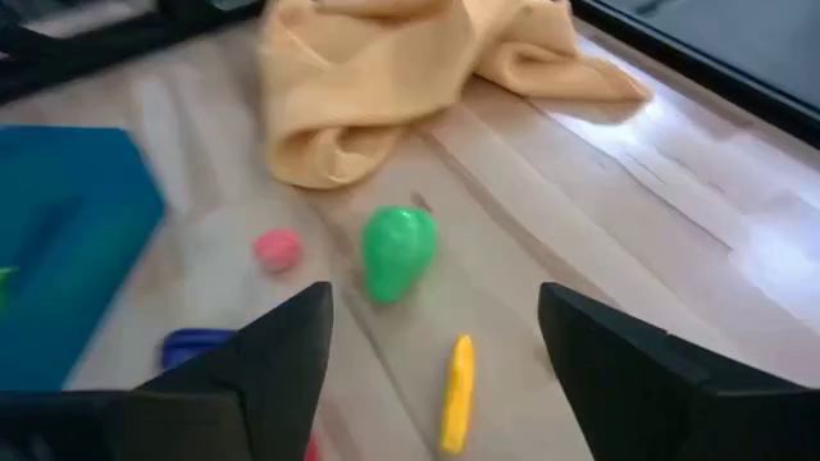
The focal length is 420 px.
Question: Is the green fruit at (400, 234) located up or down from the yellow banana, as seen in the picture?
A) up
B) down
Answer: A

Question: I need to know whether the green fruit at (400, 234) is too wide for fingers that open to 10 centimetres. Is it?
A) Yes
B) No
Answer: B

